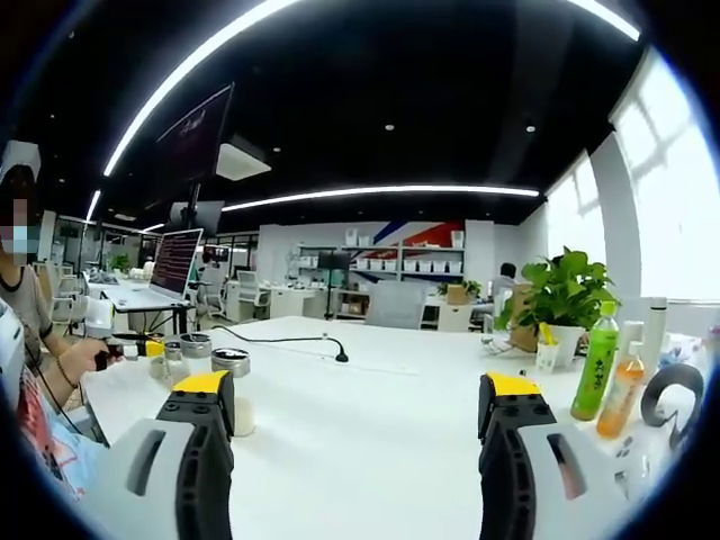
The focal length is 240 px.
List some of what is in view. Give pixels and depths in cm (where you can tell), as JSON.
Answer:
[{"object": "potted plant", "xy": [560, 293], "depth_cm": 47.1}, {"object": "tabletop", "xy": [360, 450], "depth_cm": 25.0}, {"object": "green drink bottle", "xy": [596, 360]}]

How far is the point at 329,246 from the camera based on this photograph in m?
5.606

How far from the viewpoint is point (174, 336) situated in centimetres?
58.7

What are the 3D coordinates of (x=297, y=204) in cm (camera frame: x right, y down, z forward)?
(-134.2, -144.9, 502.5)

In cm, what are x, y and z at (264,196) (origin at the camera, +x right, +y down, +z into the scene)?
(-189.4, -148.8, 441.6)

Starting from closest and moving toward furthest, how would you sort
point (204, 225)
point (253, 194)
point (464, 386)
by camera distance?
point (464, 386), point (204, 225), point (253, 194)

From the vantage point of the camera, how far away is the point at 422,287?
154.5cm

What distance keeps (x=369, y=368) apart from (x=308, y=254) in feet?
17.238

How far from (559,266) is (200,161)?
3.690 ft

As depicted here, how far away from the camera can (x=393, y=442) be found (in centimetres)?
26.9

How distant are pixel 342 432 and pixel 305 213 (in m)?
5.549

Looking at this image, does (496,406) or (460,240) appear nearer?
(496,406)

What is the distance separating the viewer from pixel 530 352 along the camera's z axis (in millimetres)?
652

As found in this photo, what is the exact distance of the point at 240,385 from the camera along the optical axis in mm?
251

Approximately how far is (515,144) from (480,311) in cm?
216.5

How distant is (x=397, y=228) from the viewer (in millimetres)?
5336

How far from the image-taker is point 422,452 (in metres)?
0.240

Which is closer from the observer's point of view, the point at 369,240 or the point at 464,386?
the point at 464,386
